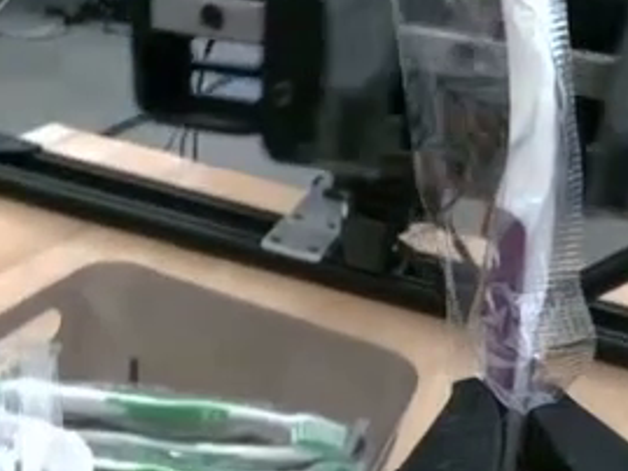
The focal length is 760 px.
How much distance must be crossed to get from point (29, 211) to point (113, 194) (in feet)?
0.21

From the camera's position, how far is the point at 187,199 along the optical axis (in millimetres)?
683

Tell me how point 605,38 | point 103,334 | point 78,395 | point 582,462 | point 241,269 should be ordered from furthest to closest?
point 241,269 > point 103,334 > point 78,395 > point 605,38 > point 582,462

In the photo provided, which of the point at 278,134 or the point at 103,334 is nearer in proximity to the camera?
the point at 278,134

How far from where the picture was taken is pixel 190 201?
68.3 cm

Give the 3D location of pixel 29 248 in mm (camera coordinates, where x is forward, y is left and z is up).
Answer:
(609, 209, -11)

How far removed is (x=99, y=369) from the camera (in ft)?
1.49

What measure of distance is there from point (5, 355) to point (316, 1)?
28.6cm

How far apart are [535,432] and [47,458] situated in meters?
0.27

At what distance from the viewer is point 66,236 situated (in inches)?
25.03

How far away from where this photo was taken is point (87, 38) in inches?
176.16

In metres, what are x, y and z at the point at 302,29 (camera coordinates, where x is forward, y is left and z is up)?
(0.173, 0.002, 0.046)

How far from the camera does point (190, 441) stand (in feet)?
1.28

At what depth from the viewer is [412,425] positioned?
18.43 inches

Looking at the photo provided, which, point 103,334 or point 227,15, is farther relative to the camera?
point 103,334

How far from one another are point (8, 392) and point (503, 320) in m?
0.31

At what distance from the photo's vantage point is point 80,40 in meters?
4.41

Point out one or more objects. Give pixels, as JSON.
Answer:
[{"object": "clear wrapper", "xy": [496, 134]}]
